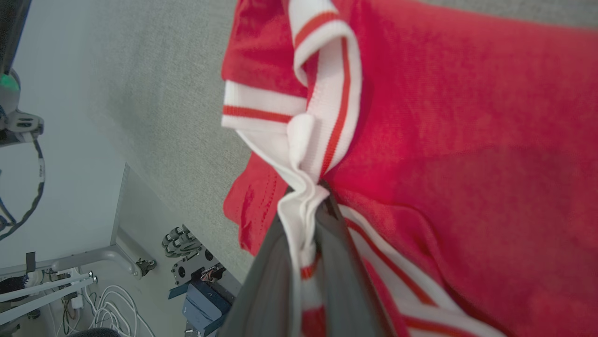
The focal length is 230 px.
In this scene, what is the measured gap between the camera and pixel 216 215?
0.616ft

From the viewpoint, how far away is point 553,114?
73 mm

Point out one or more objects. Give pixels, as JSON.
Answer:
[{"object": "collar", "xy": [322, 117]}]
